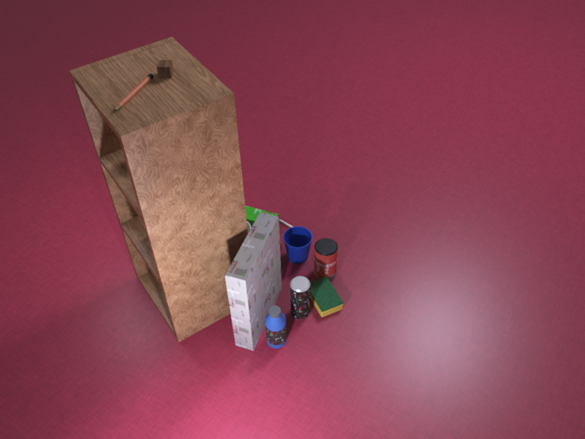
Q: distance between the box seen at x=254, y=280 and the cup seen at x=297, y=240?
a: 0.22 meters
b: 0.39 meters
b
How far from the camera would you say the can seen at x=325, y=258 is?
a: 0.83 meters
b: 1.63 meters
b
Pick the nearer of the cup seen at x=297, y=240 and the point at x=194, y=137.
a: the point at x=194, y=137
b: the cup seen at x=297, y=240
a
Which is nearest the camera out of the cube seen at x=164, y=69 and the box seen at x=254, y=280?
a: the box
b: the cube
b
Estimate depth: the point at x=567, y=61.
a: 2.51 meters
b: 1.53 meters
a
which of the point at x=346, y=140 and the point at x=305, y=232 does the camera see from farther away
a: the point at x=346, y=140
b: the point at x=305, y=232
a
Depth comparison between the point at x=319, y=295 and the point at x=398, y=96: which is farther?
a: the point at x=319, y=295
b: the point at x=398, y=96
b
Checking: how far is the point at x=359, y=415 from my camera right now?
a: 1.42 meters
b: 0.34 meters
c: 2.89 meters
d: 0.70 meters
a
